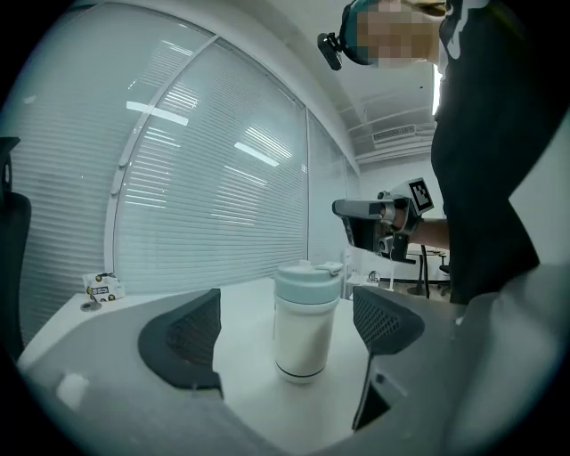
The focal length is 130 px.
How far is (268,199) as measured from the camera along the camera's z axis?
0.767 metres

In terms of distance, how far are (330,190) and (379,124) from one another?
233.7 centimetres

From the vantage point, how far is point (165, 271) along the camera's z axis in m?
0.376

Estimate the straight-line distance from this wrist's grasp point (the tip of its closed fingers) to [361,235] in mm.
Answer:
198

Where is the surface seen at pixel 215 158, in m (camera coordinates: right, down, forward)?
(-0.324, -0.307, 0.533)

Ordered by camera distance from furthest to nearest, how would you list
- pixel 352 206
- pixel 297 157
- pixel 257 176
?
pixel 297 157 → pixel 257 176 → pixel 352 206

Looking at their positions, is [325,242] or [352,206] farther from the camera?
[325,242]

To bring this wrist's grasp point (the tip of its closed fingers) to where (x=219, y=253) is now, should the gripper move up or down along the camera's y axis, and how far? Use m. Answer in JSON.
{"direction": "down", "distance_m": 0.066}

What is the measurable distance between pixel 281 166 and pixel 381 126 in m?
2.926

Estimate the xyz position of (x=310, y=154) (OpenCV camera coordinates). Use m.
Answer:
(0.220, -0.658, 1.137)

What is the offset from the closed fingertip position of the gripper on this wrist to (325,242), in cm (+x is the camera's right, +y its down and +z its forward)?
(37.1, 10.7, 115.5)

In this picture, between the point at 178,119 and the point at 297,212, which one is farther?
the point at 297,212

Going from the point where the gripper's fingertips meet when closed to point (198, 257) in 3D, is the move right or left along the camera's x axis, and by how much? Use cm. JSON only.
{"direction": "left", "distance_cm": 36.2}

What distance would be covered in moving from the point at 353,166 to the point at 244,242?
8.325ft

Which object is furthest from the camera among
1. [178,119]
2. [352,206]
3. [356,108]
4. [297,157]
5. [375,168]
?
[375,168]

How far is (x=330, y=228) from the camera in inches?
54.06

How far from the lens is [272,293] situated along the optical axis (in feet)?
1.652

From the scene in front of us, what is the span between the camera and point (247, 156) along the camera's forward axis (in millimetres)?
662

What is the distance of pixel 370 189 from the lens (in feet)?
8.650

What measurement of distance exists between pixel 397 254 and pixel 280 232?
675 mm

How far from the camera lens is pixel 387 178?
7.935ft

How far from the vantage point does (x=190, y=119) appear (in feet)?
1.391

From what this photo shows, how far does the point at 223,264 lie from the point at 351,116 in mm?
3204

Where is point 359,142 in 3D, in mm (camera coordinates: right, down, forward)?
(1654, -1911, 2537)

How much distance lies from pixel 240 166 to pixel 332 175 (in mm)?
1211

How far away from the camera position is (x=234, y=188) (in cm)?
61.1

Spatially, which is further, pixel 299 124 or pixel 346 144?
pixel 346 144
